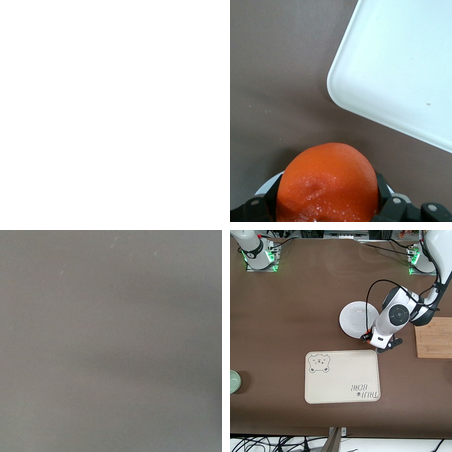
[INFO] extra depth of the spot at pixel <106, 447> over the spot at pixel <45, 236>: 5.6 inches
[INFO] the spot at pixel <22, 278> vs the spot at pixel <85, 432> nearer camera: the spot at pixel <22, 278>
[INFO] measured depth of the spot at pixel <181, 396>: 22.9 inches
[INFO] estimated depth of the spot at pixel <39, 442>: 23.5 inches
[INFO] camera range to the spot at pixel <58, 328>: 20.4 inches
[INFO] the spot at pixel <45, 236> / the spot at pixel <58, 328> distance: 4.9 inches
